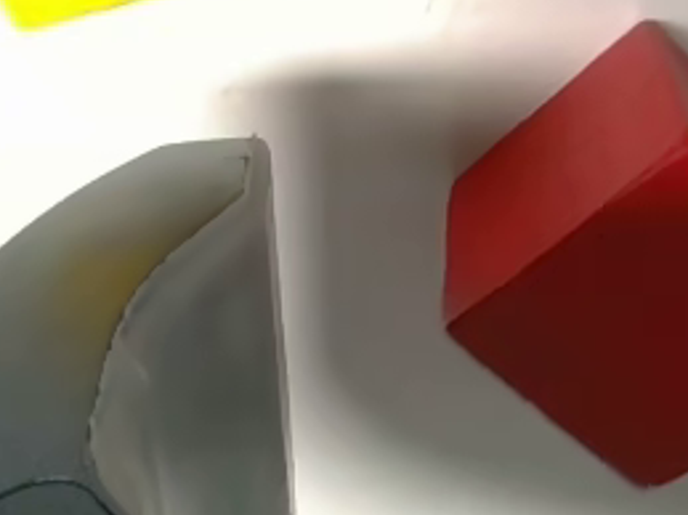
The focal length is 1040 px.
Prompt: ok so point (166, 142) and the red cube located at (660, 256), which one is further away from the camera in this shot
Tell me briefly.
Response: For point (166, 142) versus the red cube located at (660, 256), the deeper object is point (166, 142).

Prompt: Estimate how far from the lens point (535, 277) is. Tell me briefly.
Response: Point (535, 277) lies at roughly 5.2 inches from the camera.

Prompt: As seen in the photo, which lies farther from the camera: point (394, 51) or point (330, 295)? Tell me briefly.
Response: Looking at point (394, 51) and point (330, 295), the one further back is point (330, 295).

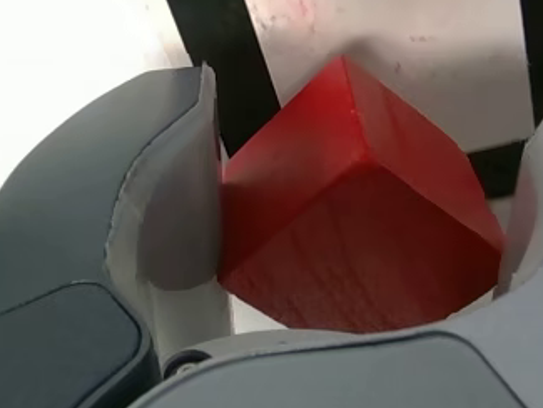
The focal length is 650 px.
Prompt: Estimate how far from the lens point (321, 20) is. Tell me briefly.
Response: Point (321, 20) lies at roughly 6.1 inches from the camera.

